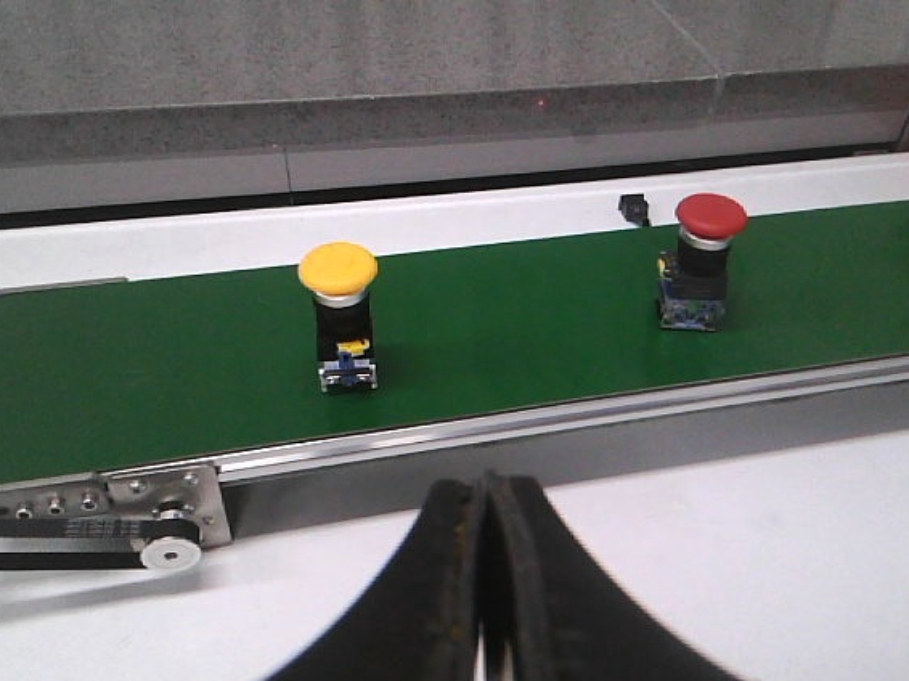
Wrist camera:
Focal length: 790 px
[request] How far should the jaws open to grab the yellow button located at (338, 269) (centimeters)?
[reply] Something like 3.8 cm.
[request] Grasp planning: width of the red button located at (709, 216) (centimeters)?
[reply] The red button located at (709, 216): about 3.7 cm.
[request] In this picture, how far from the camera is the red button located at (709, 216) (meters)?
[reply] Somewhere near 0.425 m.
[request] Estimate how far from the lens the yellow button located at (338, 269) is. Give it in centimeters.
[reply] Roughly 38.8 cm from the viewpoint.
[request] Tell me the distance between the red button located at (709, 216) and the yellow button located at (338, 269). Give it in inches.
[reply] Somewhere around 7.8 in.
